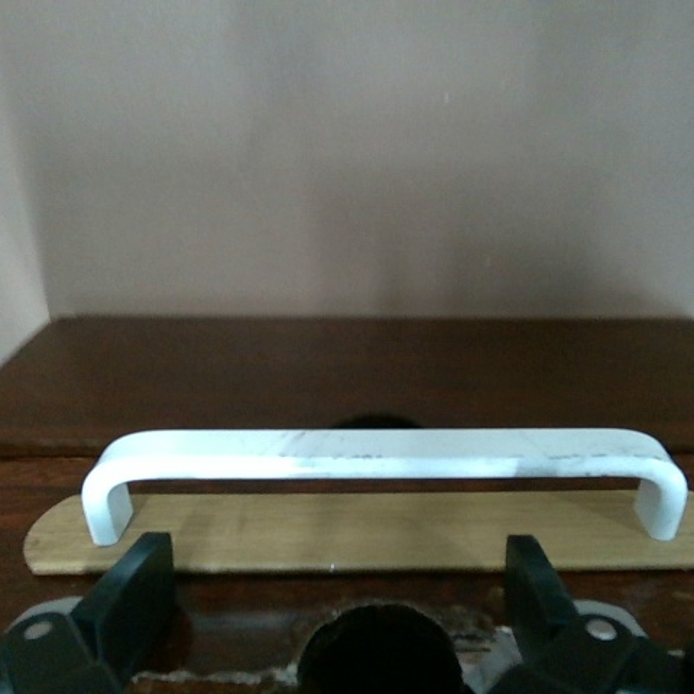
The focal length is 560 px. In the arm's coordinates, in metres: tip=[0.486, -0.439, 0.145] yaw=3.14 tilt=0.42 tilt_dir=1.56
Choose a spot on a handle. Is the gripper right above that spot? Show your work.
Handle: pixel (279, 454)
Going straight down, the gripper lands at: (340, 565)
Gap right in the image: about -0.014 m
Gap up in the image: about 0.040 m
Image right, in the arm's axes = (cos(yaw), sin(yaw)) = (cos(3.14), sin(3.14)) = (-1.000, 0.002)
Image up, in the arm's axes = (-sin(yaw), cos(yaw)) = (-0.002, -1.000)
Move = gap right * image right + gap up * image up = -0.014 * (-1.000, 0.002) + 0.040 * (-0.002, -1.000) = (0.014, -0.040) m
New position = tip + move = (0.486, -0.439) + (0.014, -0.040) = (0.500, -0.479) m
Length of the move = sqrt(0.014^2 + (-0.040)^2) = 0.042 m
Lined up (within 0.02 m)? 0.042 >= 0.02, so no
